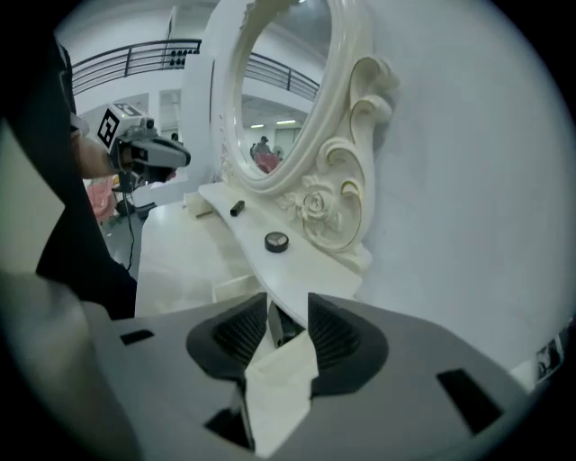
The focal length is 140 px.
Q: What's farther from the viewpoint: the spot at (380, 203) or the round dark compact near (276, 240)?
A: round dark compact near (276, 240)
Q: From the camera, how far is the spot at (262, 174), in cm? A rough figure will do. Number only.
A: 40
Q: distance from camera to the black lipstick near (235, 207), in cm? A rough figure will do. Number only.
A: 37
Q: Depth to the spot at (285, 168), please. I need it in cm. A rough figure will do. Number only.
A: 27
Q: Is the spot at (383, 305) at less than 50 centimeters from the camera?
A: yes
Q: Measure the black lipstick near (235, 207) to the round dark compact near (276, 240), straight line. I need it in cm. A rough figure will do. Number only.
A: 18
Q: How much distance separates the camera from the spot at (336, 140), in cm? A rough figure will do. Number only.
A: 18
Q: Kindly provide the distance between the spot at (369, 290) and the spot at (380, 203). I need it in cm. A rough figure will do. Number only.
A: 17
